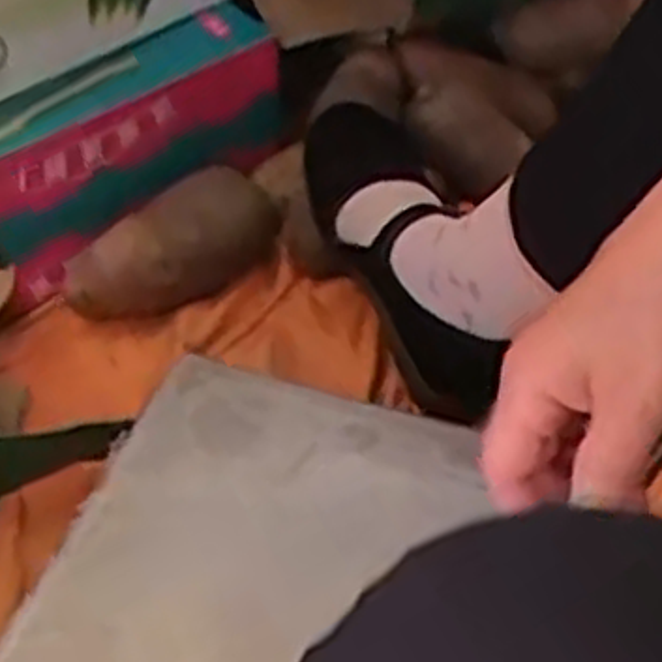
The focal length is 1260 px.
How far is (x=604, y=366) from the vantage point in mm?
433

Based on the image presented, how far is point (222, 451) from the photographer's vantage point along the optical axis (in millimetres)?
688

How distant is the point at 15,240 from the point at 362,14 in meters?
0.330

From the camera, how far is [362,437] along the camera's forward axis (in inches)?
27.58

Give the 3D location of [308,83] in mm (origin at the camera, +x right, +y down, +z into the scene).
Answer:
(-18, -189, 973)

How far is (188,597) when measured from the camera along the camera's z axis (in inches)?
24.19

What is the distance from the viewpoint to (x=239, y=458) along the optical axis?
686 millimetres

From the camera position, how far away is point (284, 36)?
0.940 metres

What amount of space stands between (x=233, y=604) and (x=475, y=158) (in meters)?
0.467

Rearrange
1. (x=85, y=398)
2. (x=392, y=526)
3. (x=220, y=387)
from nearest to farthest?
(x=392, y=526) < (x=220, y=387) < (x=85, y=398)

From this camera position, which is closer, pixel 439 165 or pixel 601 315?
pixel 601 315

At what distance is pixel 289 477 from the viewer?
0.679 m

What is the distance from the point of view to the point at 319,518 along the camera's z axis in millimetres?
655

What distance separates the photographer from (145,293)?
0.900 m

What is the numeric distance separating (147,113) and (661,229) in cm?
54.0

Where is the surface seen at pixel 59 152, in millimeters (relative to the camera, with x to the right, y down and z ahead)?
(-184, -120, 847)

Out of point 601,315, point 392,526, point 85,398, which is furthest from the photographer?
point 85,398

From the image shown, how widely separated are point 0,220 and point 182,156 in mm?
147

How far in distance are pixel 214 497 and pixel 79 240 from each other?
29.3 cm

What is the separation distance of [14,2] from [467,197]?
1.188ft

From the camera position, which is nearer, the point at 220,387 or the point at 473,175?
the point at 220,387

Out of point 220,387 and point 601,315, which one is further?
point 220,387

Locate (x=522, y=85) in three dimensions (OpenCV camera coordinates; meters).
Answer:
(0.145, -0.186, 0.971)
